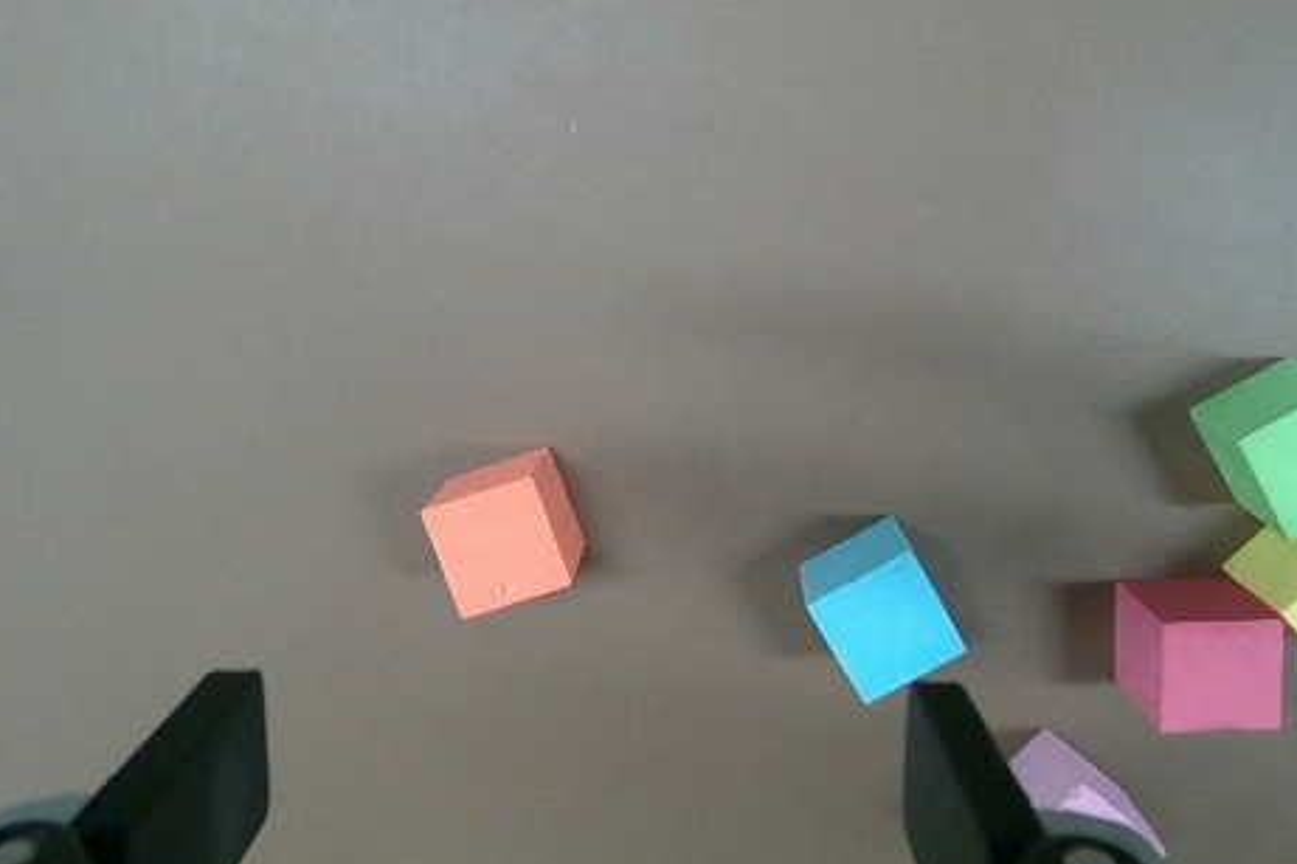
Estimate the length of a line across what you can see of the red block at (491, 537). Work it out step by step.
Actual size ≈ 7.4 cm
Endpoints: (437, 556), (573, 510)
Size in pixels = √((573 - 437)² + (556 - 510)²) = 144 px
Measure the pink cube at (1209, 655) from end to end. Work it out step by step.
Actual size ≈ 8.1 cm
Endpoints: (1115, 655), (1281, 655)
Size in pixels = 1281 - 1115 = 166 px
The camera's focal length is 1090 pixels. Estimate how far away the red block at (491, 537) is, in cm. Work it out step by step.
Depth = focal length · actual size / size in pixels = 1090 · 7.4 / 144 = 56.0 cm
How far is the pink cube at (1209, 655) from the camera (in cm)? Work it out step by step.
Depth = focal length · actual size / size in pixels = 1090 · 8.1 / 166 = 53.2 cm
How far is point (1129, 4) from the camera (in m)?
0.556
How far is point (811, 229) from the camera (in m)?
0.576
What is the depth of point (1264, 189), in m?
0.568
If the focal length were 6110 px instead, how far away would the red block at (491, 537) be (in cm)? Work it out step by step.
Depth = focal length · actual size / size in pixels = 6110 · 7.4 / 144 = 314.0 cm
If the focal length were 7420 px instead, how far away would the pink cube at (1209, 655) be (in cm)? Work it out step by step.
Depth = focal length · actual size / size in pixels = 7420 · 8.1 / 166 = 362.1 cm
